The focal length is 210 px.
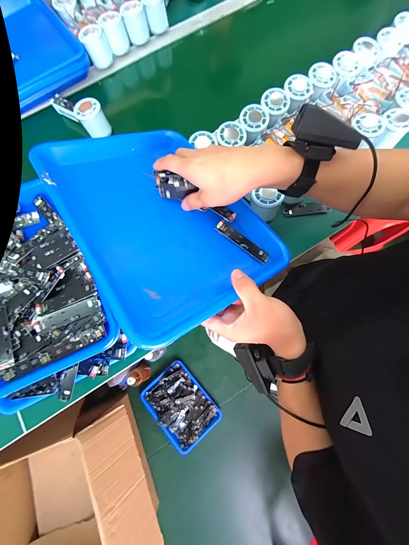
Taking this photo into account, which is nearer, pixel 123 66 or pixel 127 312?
pixel 127 312

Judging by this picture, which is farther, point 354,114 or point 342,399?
point 354,114

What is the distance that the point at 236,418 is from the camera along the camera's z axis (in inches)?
45.82

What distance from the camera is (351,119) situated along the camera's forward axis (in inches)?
17.21

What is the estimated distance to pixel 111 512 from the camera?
25.15 inches

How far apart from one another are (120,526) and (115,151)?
996 mm

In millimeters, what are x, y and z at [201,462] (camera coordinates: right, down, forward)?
(-13, 909, 1027)

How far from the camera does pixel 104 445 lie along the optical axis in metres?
0.696

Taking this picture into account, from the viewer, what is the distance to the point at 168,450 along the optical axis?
1.005 meters

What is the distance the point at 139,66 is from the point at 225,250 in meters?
0.615

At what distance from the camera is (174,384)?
3.380ft

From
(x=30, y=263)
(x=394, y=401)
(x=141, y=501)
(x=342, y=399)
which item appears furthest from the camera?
(x=141, y=501)

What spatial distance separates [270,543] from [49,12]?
1.965 m

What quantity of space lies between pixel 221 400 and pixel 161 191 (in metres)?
1.045

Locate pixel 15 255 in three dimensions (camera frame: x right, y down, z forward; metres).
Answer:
(-0.304, -0.027, 0.345)

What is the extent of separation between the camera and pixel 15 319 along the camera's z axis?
336 millimetres

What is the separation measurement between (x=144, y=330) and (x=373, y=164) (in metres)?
0.323

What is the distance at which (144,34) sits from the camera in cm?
54.3

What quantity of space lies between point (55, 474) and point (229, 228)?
3.524 feet

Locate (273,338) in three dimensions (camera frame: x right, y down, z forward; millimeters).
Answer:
(84, 80, 260)

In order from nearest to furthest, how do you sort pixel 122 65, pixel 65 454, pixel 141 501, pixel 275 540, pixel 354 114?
1. pixel 354 114
2. pixel 122 65
3. pixel 141 501
4. pixel 65 454
5. pixel 275 540

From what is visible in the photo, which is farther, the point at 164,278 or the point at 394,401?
the point at 164,278

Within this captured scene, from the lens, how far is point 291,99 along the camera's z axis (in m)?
0.435
